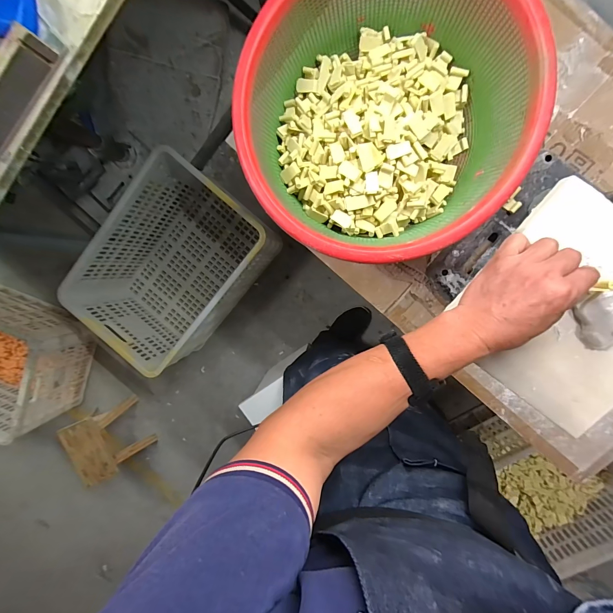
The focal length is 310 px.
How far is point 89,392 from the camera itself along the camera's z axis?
4.575 ft

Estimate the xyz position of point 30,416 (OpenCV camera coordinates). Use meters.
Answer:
(-1.017, 0.405, 1.131)

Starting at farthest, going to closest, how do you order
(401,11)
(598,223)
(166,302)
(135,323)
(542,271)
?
(166,302)
(135,323)
(401,11)
(598,223)
(542,271)

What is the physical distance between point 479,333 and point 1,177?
25.20 inches

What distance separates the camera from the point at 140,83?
113.8 centimetres

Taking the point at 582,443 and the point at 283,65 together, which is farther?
the point at 582,443

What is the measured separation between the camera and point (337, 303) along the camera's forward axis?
1221 mm

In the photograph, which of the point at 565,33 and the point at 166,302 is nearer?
the point at 565,33

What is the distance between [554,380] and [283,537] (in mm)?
352

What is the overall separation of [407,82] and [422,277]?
33.5cm

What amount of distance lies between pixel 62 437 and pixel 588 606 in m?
1.500

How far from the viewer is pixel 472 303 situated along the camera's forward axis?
1.080 feet

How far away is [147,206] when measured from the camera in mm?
1005

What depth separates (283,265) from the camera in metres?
1.194

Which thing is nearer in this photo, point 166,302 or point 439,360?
point 439,360

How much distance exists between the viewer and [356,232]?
53.8 cm

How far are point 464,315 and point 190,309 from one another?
3.687 feet

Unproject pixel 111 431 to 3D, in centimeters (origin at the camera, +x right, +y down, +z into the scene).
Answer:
(-81.2, 51.8, 127.7)

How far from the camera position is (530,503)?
1.107 metres

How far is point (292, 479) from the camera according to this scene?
0.238 metres

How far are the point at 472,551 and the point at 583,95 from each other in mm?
712

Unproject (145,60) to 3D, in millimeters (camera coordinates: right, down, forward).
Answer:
(-589, -900, 1123)

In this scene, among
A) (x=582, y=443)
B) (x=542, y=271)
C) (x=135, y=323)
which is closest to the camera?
(x=542, y=271)
